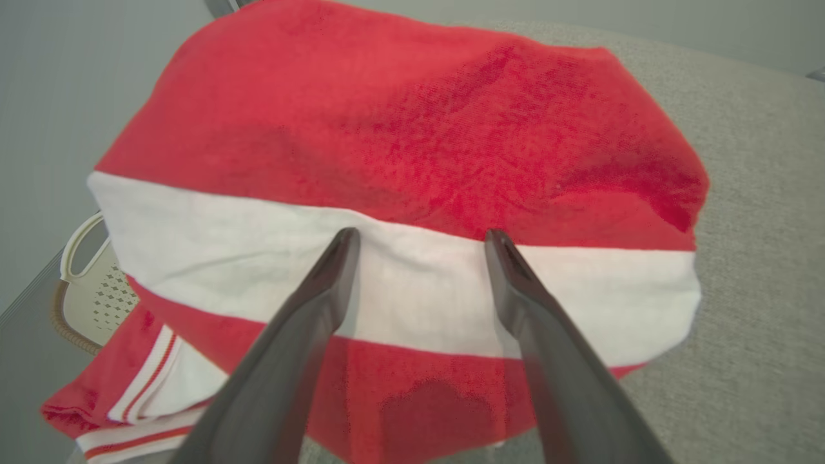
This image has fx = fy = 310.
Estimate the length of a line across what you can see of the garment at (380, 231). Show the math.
Real span ≈ 21.2 cm
Opposite edges: (109, 231), (692, 232)
Span in the image = √((692 − 109)² + (232 − 231)²) = 583 px
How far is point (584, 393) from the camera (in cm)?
5.7
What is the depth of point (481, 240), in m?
0.106
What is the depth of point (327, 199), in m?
0.105
